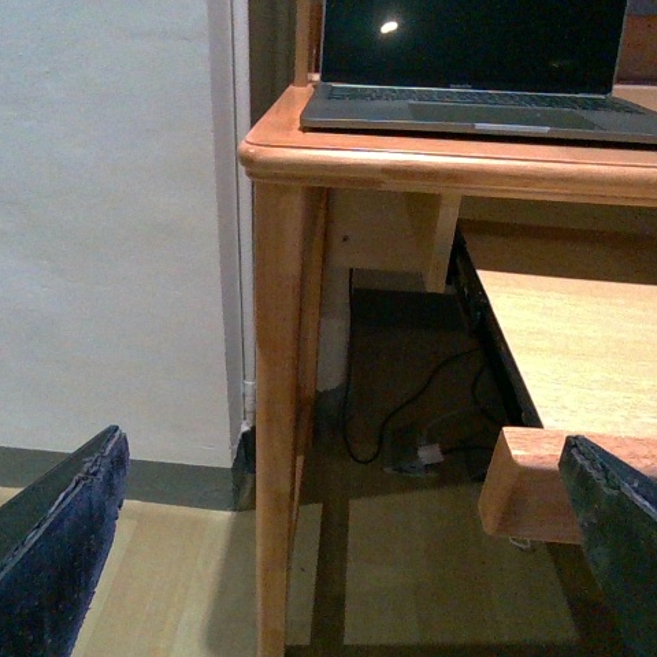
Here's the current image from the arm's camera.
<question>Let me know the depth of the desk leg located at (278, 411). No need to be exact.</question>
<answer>approx. 0.49 meters</answer>
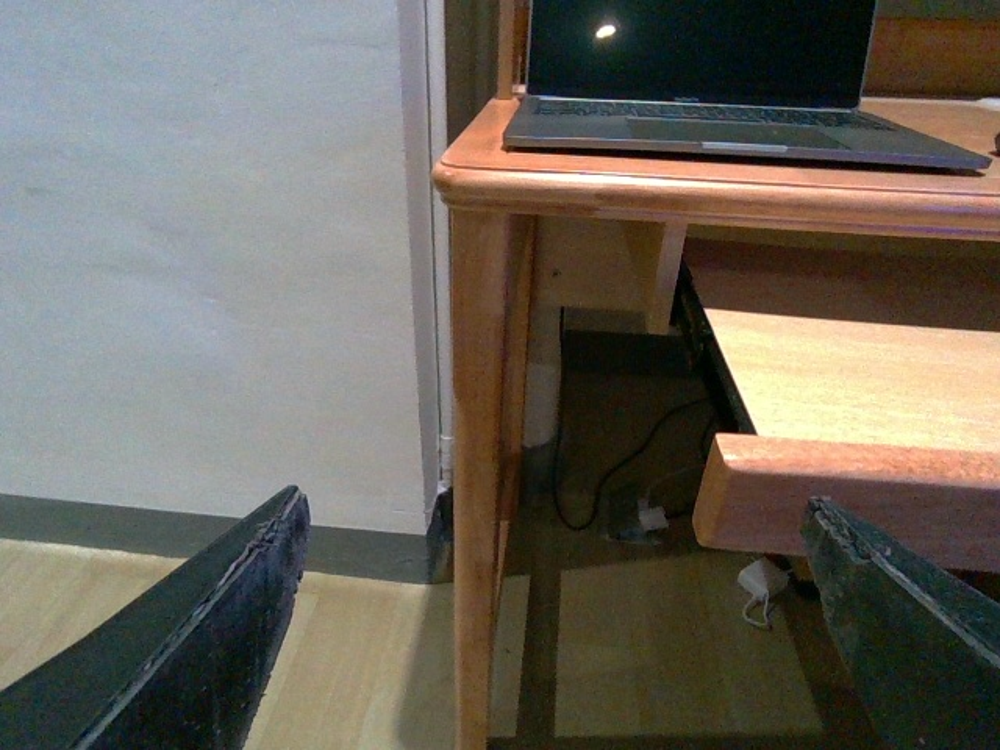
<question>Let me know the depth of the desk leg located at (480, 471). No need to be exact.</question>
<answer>approx. 0.49 meters</answer>
